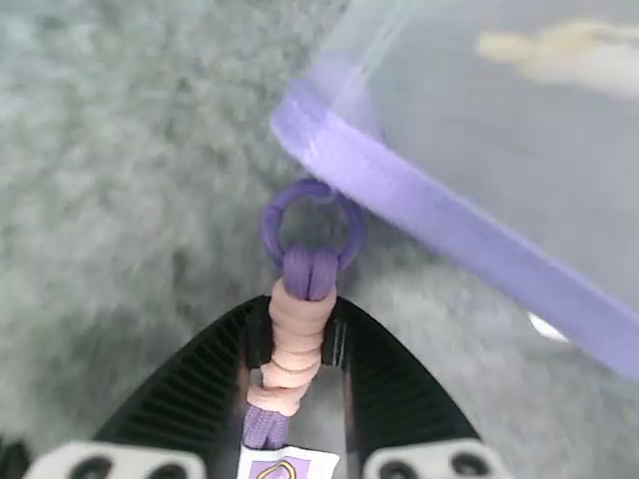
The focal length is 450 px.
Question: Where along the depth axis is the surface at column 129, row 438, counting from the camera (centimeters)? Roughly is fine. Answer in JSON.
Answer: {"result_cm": 7}

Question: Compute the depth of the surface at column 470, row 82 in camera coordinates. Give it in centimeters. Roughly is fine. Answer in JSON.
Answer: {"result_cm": 11}

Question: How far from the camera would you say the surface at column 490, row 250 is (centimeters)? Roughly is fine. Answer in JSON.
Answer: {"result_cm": 13}

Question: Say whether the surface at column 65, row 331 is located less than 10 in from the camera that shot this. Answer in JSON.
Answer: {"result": true}

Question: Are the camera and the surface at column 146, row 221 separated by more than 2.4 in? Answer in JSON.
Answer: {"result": true}

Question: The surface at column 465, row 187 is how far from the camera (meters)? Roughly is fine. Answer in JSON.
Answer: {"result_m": 0.12}

